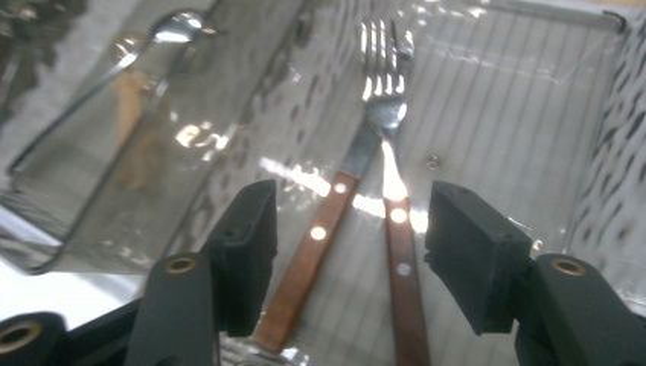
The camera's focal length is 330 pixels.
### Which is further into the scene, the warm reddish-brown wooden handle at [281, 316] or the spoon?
The spoon.

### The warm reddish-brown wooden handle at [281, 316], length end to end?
About 0.101 m.

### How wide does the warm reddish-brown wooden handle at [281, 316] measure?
About 0.015 m.

